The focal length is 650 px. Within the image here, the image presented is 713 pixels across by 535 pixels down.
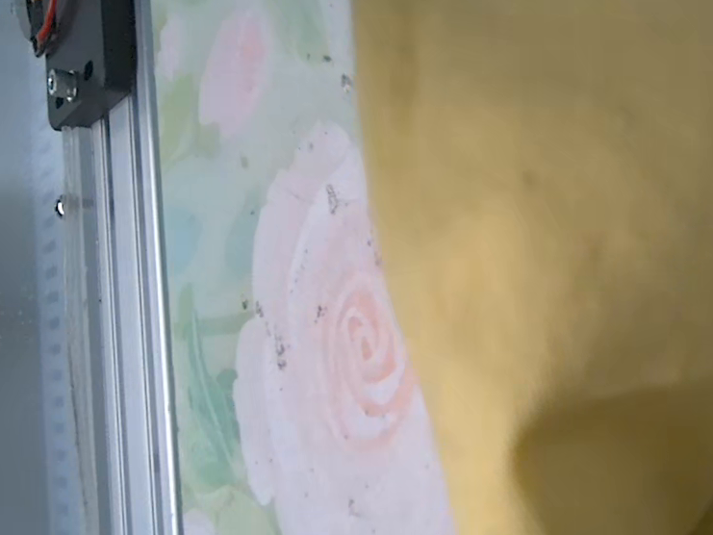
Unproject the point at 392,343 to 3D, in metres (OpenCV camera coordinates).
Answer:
(0.010, 0.016, 0.156)

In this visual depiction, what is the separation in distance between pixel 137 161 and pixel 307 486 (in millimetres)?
147

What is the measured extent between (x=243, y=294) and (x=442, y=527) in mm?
97

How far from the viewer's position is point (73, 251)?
0.33 m

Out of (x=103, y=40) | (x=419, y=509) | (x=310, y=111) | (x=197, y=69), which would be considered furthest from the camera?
(x=103, y=40)

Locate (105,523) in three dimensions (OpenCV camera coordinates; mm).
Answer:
(-94, 96, 307)

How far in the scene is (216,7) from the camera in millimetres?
226

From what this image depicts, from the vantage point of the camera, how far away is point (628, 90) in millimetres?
64

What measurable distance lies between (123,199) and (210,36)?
3.36 inches

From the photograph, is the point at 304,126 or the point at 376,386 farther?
the point at 304,126

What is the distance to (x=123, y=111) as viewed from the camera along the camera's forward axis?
0.29m

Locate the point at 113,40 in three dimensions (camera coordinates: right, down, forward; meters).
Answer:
(-0.085, -0.080, 0.277)

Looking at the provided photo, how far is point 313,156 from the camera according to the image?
0.597 ft

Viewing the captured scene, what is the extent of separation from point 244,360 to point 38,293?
0.20 metres

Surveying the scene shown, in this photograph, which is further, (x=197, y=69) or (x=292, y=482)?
(x=197, y=69)

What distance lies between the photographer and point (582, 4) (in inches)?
2.61

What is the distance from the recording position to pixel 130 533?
288 millimetres

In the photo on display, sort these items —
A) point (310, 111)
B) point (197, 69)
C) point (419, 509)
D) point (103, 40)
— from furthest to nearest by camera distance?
1. point (103, 40)
2. point (197, 69)
3. point (310, 111)
4. point (419, 509)

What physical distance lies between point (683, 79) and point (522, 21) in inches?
0.74

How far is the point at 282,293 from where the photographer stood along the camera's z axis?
19.5 centimetres

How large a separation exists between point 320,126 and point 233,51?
5.5cm

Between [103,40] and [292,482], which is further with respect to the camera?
[103,40]

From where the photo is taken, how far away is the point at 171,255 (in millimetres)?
255
